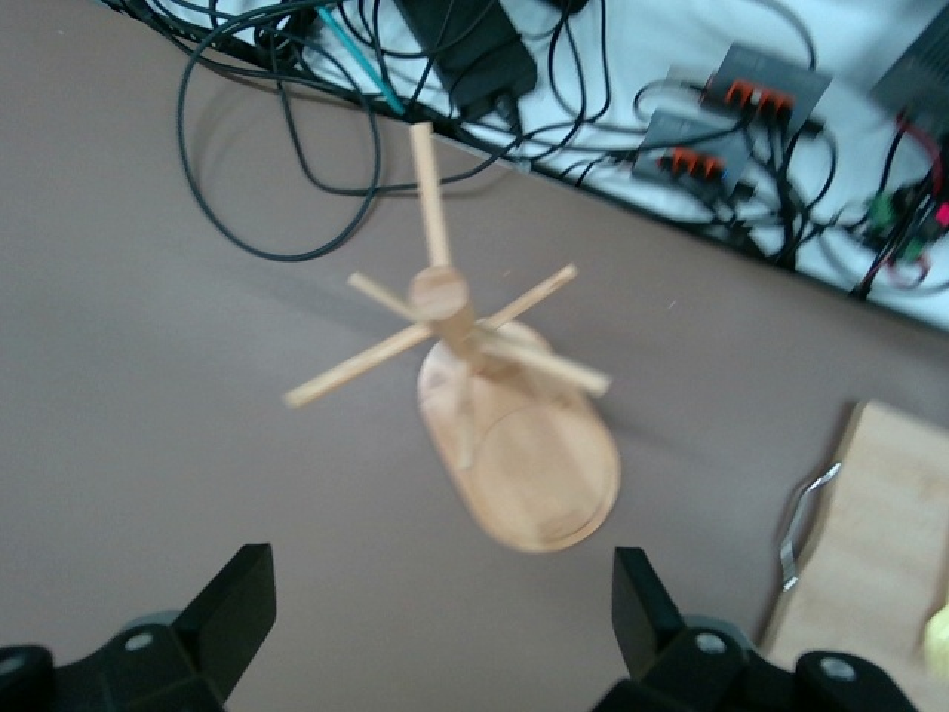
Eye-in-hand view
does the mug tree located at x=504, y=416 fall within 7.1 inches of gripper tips no
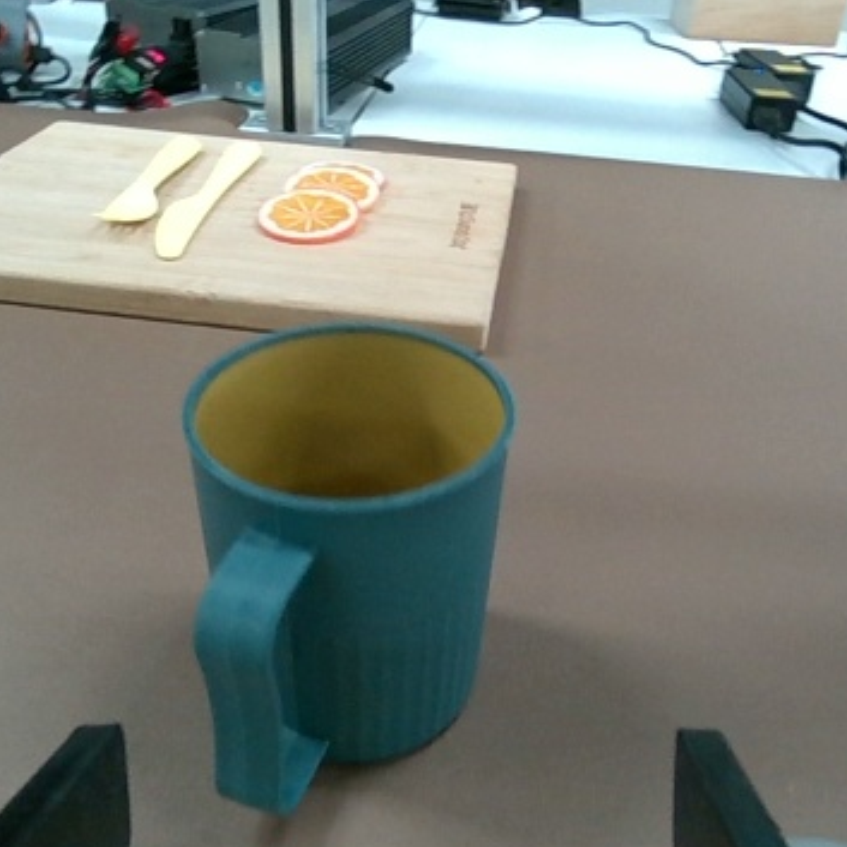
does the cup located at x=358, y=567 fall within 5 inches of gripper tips yes
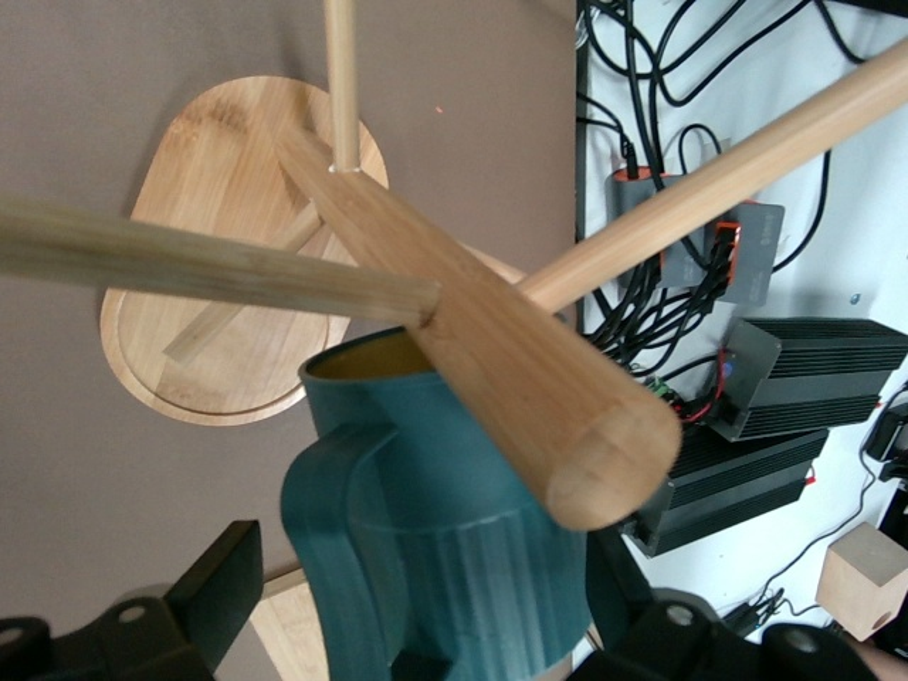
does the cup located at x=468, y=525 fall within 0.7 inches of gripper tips no
